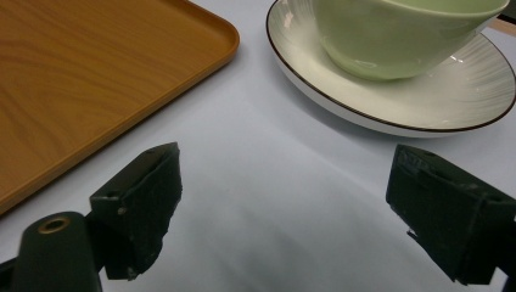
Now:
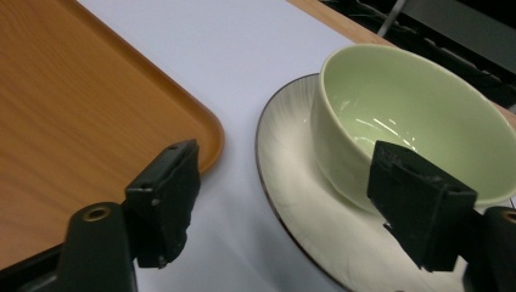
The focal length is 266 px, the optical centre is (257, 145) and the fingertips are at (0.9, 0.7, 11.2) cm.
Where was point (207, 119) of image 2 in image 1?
[222, 26]
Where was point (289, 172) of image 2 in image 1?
[300, 62]
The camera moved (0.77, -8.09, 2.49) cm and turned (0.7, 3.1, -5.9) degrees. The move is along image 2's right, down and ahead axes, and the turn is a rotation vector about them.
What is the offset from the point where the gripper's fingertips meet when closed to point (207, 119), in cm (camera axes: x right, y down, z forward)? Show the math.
Same point in image 1: (222, 26)
Lens distortion: small
Corrected for the turn = (222, 26) rotated by (-0.7, -3.1, 5.9) degrees = (220, 25)
Shift in y = 25 - 119 = -94 px
Pixels from centre = 25 - 145 = -120 px
Depth = (focal length × move down - pixels from centre × move ahead) / shift = (266 × (-8.09) - (-120) × 2.49) / (-94) = (-2151.94 - (-298.8)) / (-94) = -1853.14 / (-94) = 19.7 cm
Right of the camera = (x - centre x) × depth / focal length = (207 - 257) × 19.7 / 266 = -3.7 cm
Down from the camera = (y - centre y) × depth / focal length = (119 - 145) × 19.7 / 266 = -1.9 cm
From the fingertips = (right, down, depth) - fingertips = (-3.7, -1.9, 19.7) - (0.9, 0.7, 11.2) = (-4.6, -2.6, 8.5) cm
Would the fingertips close on that exact spot? no
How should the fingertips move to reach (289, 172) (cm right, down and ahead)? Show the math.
Same point in image 1: (300, 62)
Lens distortion: small
Corrected for the turn = (300, 62) rotated by (-0.7, -3.1, 5.9) degrees = (293, 70)
Shift in y = 70 - 172 = -102 px
Pixels from centre = 70 - 145 = -75 px
Depth = (focal length × move down - pixels from centre × move ahead) / shift = (266 × (-8.09) - (-75) × 2.49) / (-102) = (-2151.94 - (-186.75)) / (-102) = -1965.19 / (-102) = 19.3 cm
Right of the camera = (x - centre x) × depth / focal length = (289 - 257) × 19.3 / 266 = 2.3 cm
Down from the camera = (y - centre y) × depth / focal length = (172 - 145) × 19.3 / 266 = 2.0 cm
From the fingertips = (right, down, depth) - fingertips = (2.3, 2.0, 19.3) - (0.9, 0.7, 11.2) = (1.4, 1.3, 8.1) cm
Would the fingertips close on that exact spot? no
